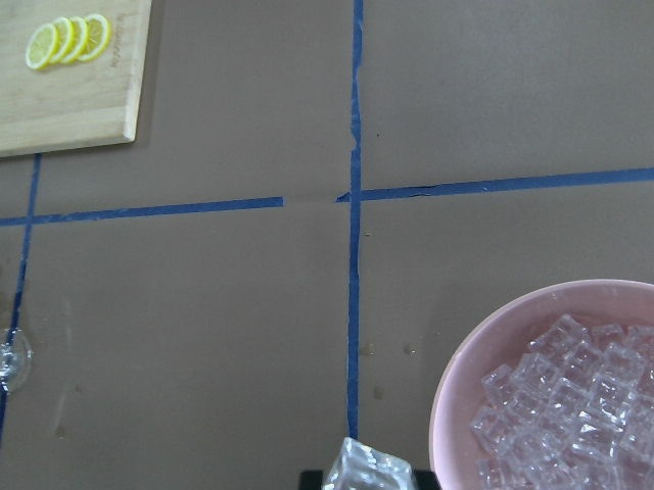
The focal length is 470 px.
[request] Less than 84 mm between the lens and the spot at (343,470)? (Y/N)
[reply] N
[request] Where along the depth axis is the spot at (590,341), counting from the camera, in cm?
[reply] 32.1 cm
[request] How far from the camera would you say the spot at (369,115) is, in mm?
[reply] 450 mm
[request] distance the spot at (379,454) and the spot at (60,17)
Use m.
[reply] 0.645 m
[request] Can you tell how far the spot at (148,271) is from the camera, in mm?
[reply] 492 mm
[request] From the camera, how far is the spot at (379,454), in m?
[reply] 0.175 m
